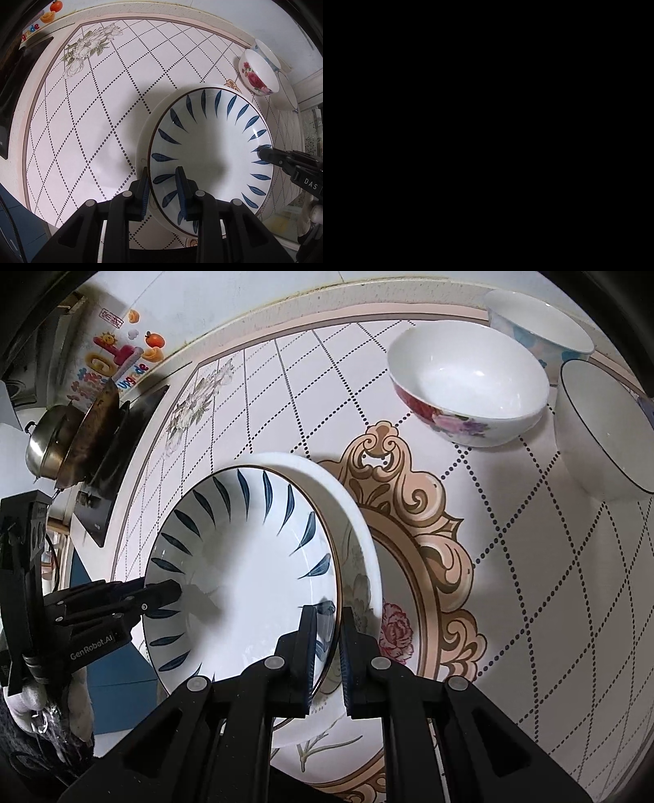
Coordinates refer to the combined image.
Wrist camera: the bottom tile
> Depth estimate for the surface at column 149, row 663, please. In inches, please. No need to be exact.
Looks like 10 inches.
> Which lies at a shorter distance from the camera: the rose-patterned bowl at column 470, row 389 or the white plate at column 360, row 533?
The white plate sits closer.
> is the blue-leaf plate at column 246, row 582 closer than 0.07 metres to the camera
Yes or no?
No.
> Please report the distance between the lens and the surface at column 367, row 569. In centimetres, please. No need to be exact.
12 centimetres.
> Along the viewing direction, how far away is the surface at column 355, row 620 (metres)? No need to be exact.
Maybe 0.12 metres.
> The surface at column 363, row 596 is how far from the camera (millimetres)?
I'd say 120 millimetres.
